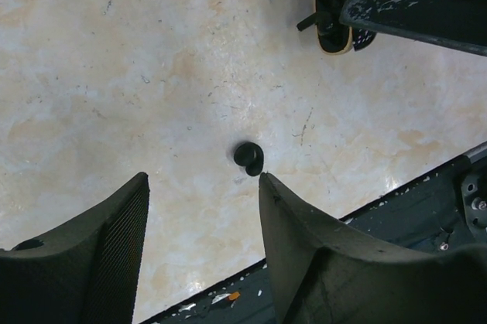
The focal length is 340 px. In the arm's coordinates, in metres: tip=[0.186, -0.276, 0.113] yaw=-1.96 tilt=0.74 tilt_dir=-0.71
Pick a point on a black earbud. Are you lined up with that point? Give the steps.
Black earbud: at (248, 154)
Going straight down, the gripper lands at: (166, 141)
Gap right in the picture ≈ 0.060 m
Gap up in the picture ≈ -0.011 m
Picture right, in the arm's axes = (cos(yaw), sin(yaw)) = (cos(-1.96), sin(-1.96)) = (-0.379, -0.925)
Picture up, in the arm's axes = (-sin(yaw), cos(yaw)) = (0.925, -0.379)
Move = gap right × picture right + gap up × picture up = 0.060 × (-0.379, -0.925) + (-0.011) × (0.925, -0.379) = (-0.033, -0.051) m
Target = tip + move = (0.186, -0.276) + (-0.033, -0.051) = (0.153, -0.327) m
Length of the move = √((-0.033)² + (-0.051)²) = 0.061 m
Lined up (within 0.02 m)? 0.061 ≥ 0.02, so no
